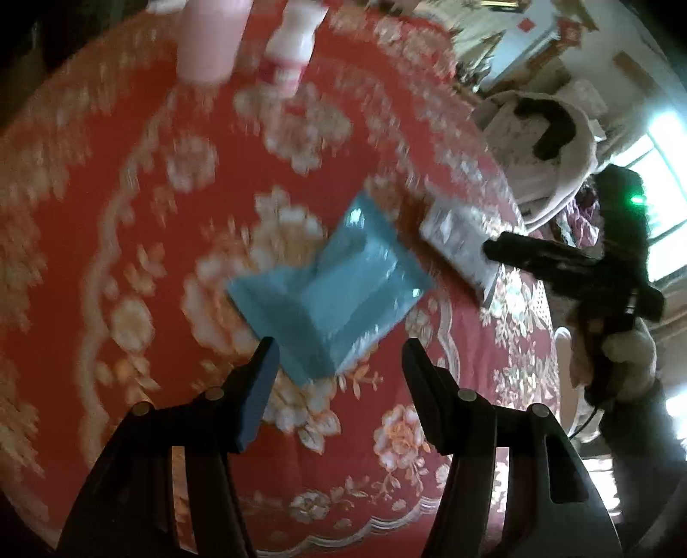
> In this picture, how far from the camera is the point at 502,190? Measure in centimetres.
38.1 cm
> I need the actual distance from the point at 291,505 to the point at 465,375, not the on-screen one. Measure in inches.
6.9 in
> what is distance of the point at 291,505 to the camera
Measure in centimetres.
11.9 cm
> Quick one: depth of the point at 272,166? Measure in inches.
7.8 in
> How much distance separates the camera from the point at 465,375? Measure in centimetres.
20.6 cm
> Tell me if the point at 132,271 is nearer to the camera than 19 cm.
Yes
